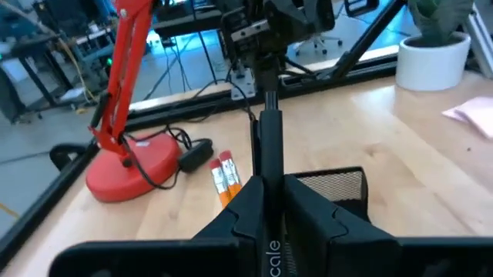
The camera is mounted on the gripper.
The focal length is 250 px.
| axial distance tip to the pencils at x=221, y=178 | 3cm |
